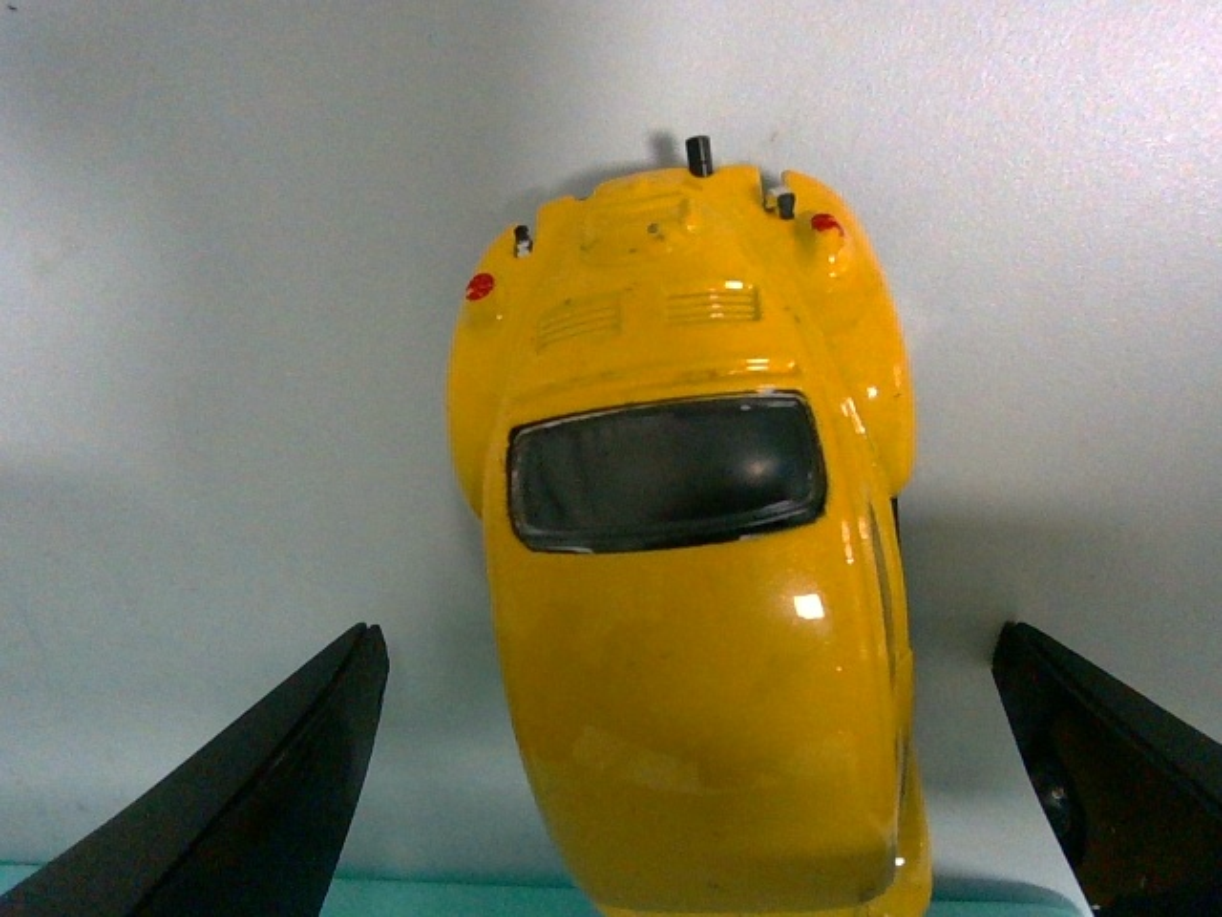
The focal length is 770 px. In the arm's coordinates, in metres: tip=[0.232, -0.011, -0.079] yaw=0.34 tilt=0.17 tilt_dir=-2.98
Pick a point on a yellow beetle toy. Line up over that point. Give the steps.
Yellow beetle toy: pixel (695, 631)
Spot straight below the gripper: (677, 629)
Gap right in the image ≈ 0.003 m
Gap up in the image ≈ 0.026 m
Image right, in the arm's axes = (cos(yaw), sin(yaw)) = (cos(0.34), sin(0.34)) = (0.943, 0.333)
Image up, in the arm's axes = (-sin(yaw), cos(yaw)) = (-0.333, 0.943)
Move = gap right * image right + gap up * image up = 0.003 * (0.943, 0.333) + 0.026 * (-0.333, 0.943) = (-0.006, 0.026) m
Goal = tip + move = (0.232, -0.011) + (-0.006, 0.026) = (0.226, 0.015) m
Distance to move = sqrt((-0.006)^2 + 0.026^2) = 0.027 m
Lined up to begin with (within 0.02 m)? 0.027 >= 0.02, so no
